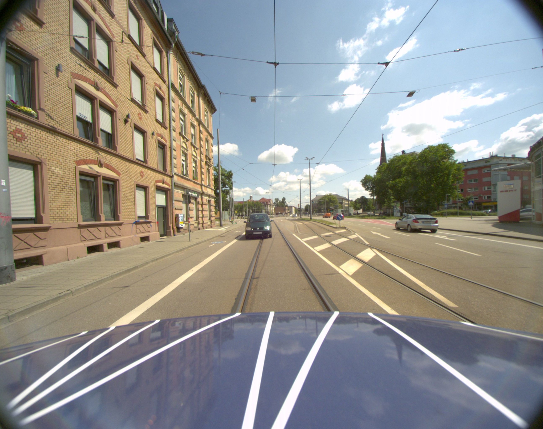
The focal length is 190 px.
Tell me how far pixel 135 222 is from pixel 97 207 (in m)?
2.23

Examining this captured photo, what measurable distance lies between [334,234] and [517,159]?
302ft

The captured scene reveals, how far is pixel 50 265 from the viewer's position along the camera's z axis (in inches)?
245

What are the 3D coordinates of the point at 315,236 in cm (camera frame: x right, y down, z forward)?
(302, 137, 1332)

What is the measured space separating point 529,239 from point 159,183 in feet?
70.2

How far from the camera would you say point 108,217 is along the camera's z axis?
898 cm

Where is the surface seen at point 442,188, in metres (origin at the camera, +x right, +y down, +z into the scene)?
(43.37, -7.09, 48.72)

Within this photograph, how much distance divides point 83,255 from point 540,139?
31531mm

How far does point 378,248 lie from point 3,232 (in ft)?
38.0

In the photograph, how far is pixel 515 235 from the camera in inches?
448

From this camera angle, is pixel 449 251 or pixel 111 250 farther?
pixel 111 250

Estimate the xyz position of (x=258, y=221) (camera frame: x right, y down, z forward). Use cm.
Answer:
(-114, 36, 1511)

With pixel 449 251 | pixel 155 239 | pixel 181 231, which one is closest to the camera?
pixel 449 251

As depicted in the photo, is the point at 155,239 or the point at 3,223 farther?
the point at 155,239

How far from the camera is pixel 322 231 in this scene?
16.5 m

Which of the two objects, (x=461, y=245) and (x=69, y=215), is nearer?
(x=69, y=215)

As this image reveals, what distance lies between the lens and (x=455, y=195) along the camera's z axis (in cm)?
4790

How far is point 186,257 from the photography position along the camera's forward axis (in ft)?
27.3

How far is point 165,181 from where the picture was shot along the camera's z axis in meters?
13.4

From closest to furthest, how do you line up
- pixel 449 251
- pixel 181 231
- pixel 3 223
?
1. pixel 3 223
2. pixel 449 251
3. pixel 181 231

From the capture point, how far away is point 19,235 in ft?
18.1

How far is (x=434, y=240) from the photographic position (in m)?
10.8

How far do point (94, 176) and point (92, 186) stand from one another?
2.14m
